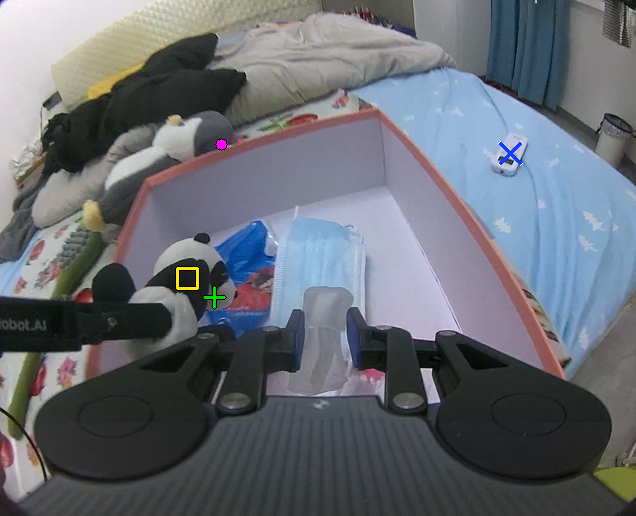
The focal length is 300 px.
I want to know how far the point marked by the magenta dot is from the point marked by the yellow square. The distance of the point marked by the magenta dot from the point marked by the yellow square is about 14.8 in.
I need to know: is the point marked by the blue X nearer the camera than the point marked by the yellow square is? no
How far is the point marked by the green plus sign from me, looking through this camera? Looking through the camera, the point marked by the green plus sign is about 7.6 in away.
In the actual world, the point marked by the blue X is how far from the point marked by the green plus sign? A string stretched from the point marked by the blue X to the point marked by the green plus sign would measure 18.5 in.
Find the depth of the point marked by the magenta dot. The distance between the lens and the point marked by the magenta dot is 18.7 in.
